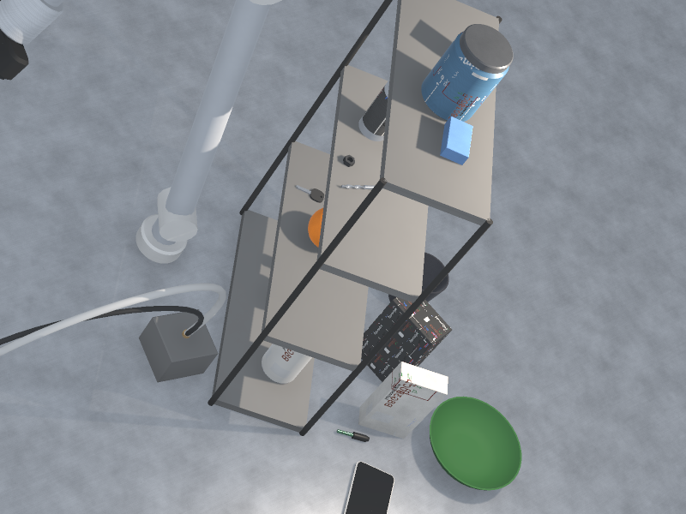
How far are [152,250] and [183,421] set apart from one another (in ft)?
1.03

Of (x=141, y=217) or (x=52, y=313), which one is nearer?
(x=52, y=313)

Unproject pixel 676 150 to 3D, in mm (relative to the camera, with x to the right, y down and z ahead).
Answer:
(728, -233, 3722)

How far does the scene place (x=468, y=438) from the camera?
301.5cm

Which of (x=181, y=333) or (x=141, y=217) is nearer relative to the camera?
(x=181, y=333)

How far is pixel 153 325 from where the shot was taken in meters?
2.78

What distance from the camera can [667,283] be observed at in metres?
3.47

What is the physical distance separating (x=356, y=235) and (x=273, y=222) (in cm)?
53.6

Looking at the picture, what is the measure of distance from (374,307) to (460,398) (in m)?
0.24

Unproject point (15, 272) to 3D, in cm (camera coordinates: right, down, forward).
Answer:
(-53.7, 2.6, 279.5)

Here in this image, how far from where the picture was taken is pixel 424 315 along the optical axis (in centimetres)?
290.9

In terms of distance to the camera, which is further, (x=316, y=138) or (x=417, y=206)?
(x=316, y=138)

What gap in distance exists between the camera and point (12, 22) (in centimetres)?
243.7

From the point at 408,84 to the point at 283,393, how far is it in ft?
2.15

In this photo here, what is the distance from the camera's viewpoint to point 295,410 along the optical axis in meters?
2.87

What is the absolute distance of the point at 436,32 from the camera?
2569 millimetres

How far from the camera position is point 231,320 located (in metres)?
2.92
